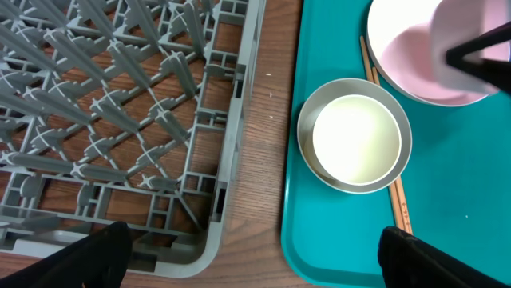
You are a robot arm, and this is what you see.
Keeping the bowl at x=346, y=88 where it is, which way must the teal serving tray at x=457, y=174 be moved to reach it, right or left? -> left
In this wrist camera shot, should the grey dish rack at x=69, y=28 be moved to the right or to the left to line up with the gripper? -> right
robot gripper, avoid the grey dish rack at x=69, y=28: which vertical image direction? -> down
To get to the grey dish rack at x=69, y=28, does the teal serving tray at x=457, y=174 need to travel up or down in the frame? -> up
